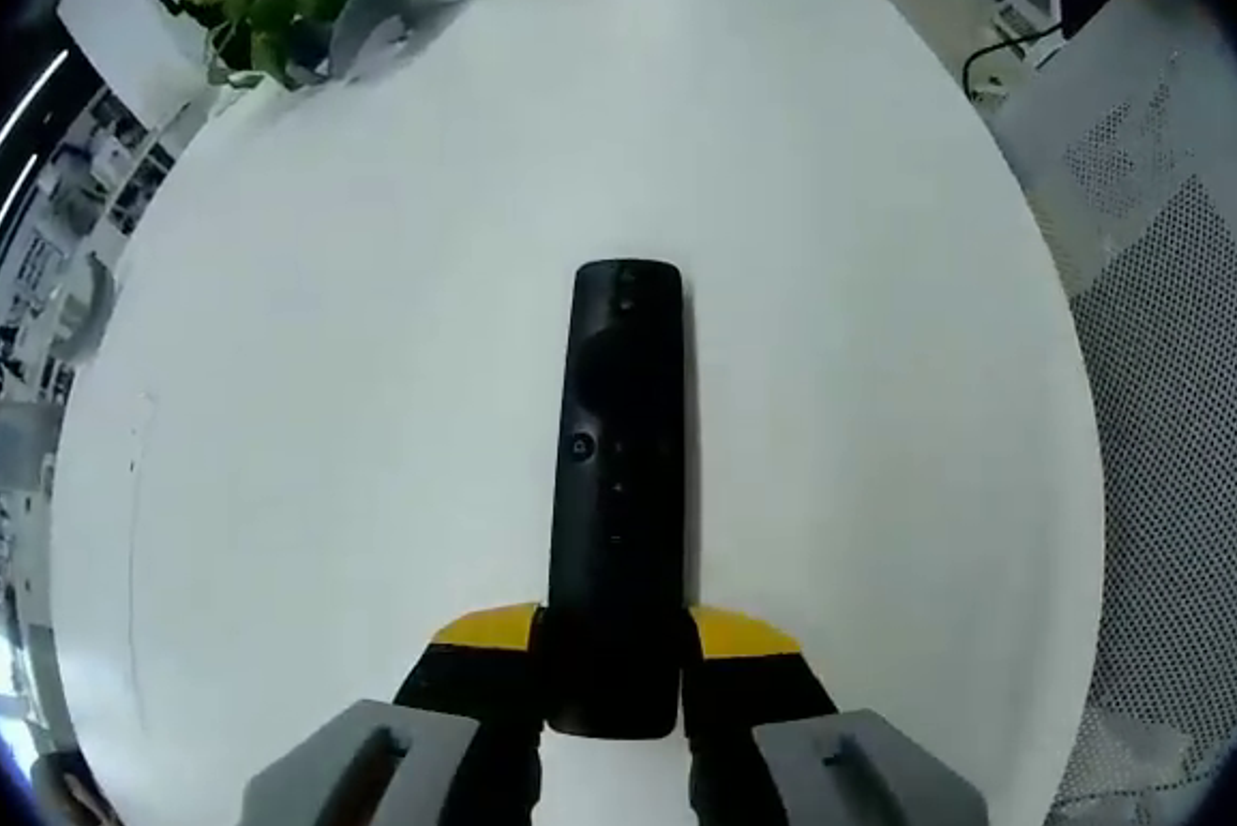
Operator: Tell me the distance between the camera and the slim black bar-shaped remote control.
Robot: 0.103 meters
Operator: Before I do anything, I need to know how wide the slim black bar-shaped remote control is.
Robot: 0.035 meters
